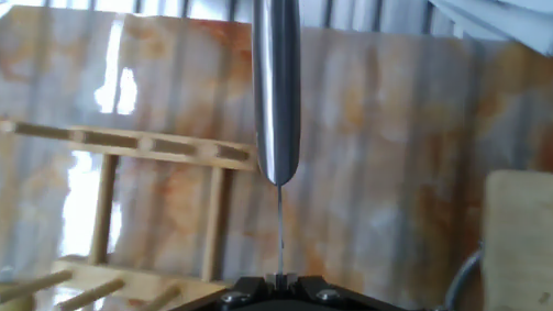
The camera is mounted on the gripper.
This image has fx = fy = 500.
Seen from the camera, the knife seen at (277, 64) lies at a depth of 15cm.
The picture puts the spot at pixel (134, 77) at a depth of 42cm.
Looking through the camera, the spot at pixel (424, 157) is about 39cm away.
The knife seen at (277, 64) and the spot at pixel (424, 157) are 26cm apart.
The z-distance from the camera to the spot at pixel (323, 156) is 40cm.
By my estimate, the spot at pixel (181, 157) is 40cm from the camera.
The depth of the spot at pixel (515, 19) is 38cm.
